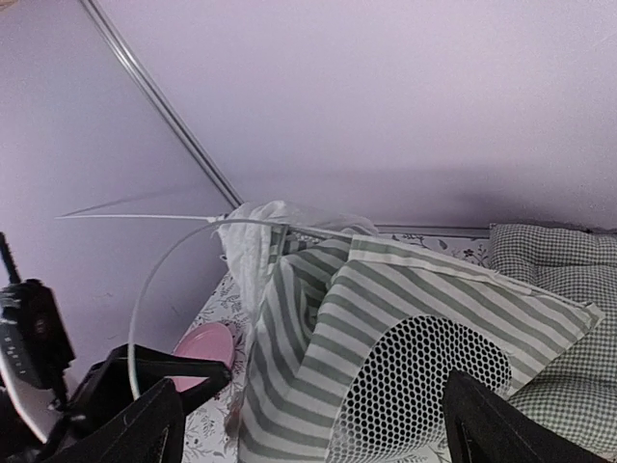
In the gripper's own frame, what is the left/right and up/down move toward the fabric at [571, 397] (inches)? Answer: 10.6 in right, 6.7 in down
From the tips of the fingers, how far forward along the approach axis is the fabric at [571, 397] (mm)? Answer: 75 mm
